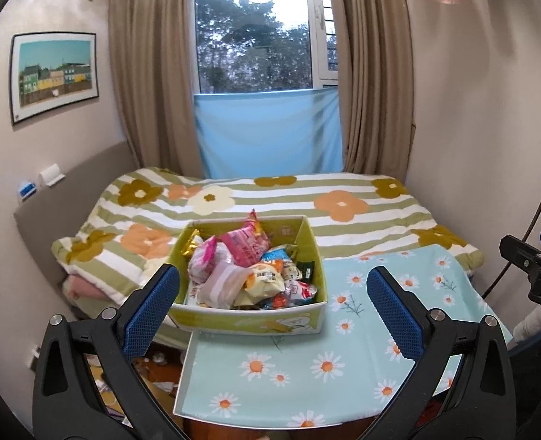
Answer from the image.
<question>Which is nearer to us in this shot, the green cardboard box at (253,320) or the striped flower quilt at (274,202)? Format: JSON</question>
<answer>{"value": "green cardboard box"}</answer>
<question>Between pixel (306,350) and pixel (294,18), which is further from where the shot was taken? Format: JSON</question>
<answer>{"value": "pixel (294,18)"}</answer>
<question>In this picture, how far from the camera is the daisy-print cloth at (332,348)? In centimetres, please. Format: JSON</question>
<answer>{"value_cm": 39.4}</answer>
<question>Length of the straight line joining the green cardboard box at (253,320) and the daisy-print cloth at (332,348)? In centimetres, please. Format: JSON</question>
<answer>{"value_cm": 17.9}</answer>
